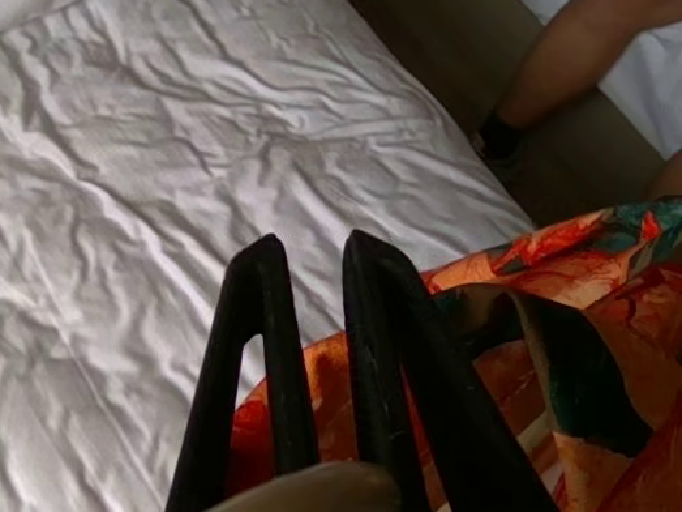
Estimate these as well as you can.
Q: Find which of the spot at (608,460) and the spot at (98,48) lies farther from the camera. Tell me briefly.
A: Farther: the spot at (98,48)
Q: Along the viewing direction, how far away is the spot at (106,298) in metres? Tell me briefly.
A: Maybe 0.871m.
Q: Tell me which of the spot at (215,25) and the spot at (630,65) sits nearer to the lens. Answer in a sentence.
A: It's the spot at (215,25).
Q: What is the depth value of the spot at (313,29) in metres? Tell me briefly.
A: Approximately 1.145m.
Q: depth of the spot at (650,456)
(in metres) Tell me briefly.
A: Roughly 0.156m.
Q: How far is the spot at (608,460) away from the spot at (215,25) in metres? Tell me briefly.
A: Around 1.038m.
